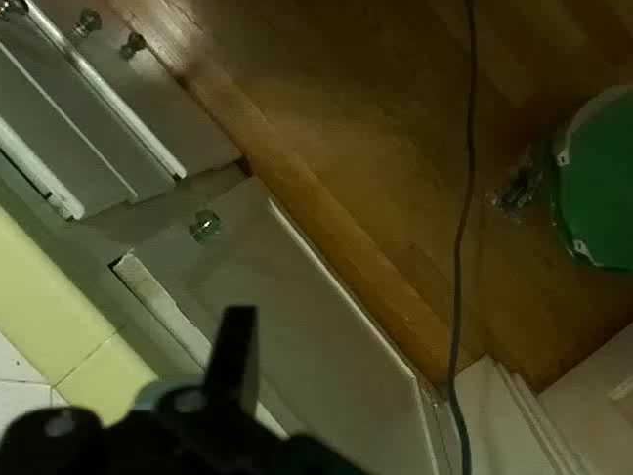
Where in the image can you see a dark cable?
(457,266)

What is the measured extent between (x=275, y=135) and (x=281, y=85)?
2.68 inches

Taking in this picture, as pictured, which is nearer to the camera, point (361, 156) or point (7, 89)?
point (7, 89)

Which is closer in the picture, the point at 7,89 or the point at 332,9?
the point at 7,89

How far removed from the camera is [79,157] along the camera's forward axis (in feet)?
1.854

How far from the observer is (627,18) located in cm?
93.0

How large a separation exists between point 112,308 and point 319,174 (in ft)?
1.950

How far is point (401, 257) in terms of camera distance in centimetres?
102.4

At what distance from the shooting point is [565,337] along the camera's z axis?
1035 millimetres

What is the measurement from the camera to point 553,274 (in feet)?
3.322

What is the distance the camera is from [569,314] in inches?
40.39

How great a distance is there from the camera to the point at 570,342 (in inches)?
40.78

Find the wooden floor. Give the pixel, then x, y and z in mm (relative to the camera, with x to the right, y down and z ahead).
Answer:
(347,121), at (42, -158, 988)

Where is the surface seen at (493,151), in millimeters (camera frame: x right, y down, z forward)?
(241, -116, 980)

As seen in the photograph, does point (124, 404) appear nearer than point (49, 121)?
Yes

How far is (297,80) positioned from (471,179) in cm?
27.4

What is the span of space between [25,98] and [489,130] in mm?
622

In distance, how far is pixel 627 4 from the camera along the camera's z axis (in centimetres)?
92.5

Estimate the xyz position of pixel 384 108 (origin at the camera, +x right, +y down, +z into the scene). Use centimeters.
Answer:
(9.2, -17.4, 98.1)
